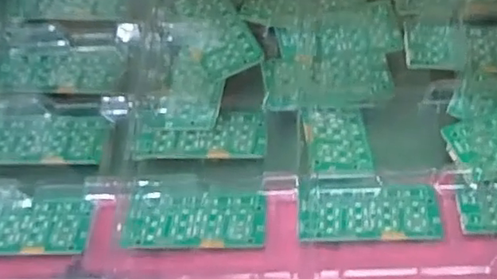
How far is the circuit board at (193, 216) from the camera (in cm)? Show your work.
Endpoints: (122, 221), (265, 219)
True span: about 9.5 cm
Span in the image = sqrt((265 - 122)^2 + (221 - 219)^2) = 143 px
Focal length: about 620 px
Distance from the camera = focal length * true span / span in the image = 620 * 9.5 / 143 = 41.2 cm
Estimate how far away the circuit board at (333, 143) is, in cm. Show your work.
Endpoints: (304, 144), (370, 144)
True span: about 4.8 cm
Span in the image = 370 - 304 = 66 px
Distance from the camera = focal length * true span / span in the image = 620 * 4.8 / 66 = 45.1 cm
